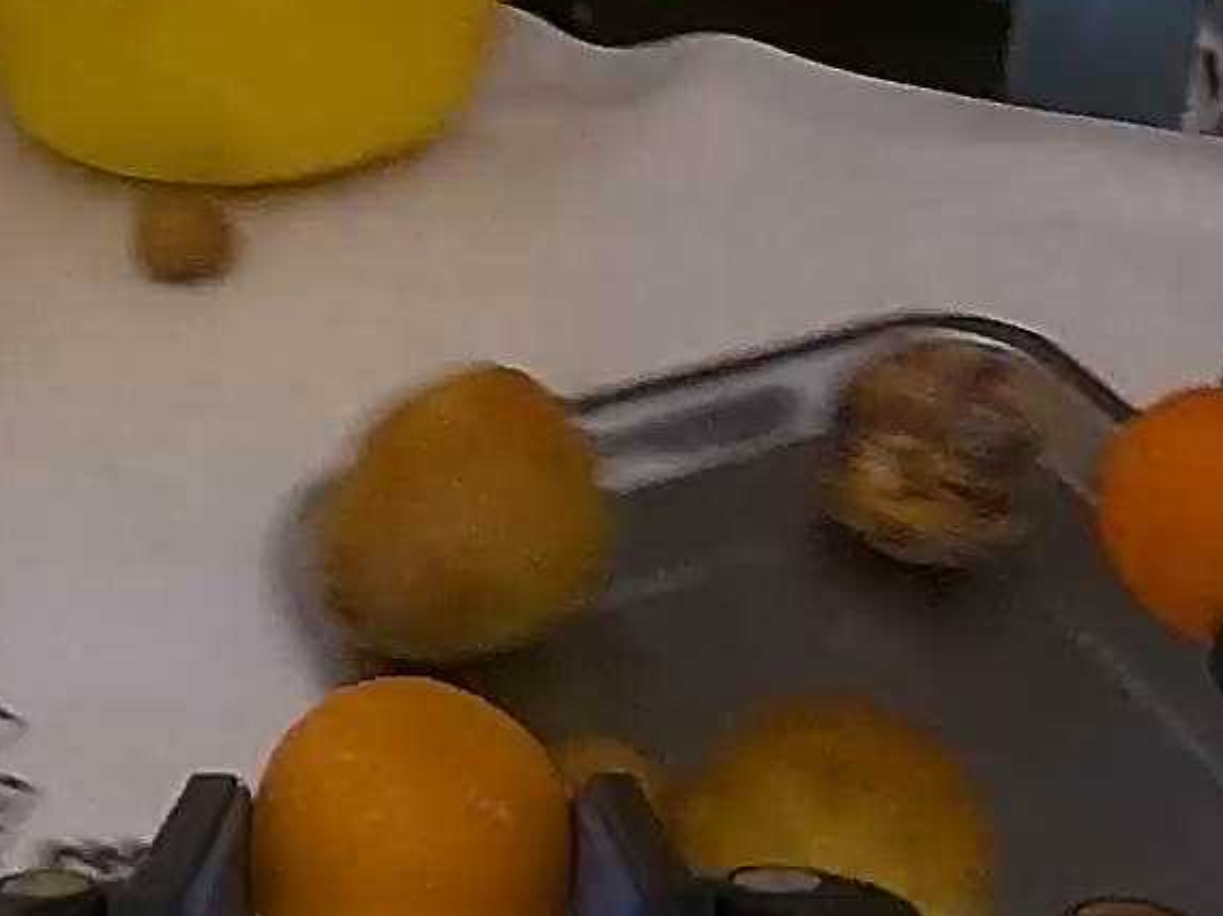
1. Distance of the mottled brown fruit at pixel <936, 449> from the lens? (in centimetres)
approximately 31.4 centimetres
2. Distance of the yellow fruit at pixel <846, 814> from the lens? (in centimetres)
approximately 21.8 centimetres
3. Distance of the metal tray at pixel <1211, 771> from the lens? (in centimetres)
approximately 28.1 centimetres
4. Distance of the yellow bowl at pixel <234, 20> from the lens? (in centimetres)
approximately 43.2 centimetres
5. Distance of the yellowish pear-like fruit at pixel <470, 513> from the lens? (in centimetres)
approximately 29.4 centimetres
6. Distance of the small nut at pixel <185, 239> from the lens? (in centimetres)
approximately 44.8 centimetres
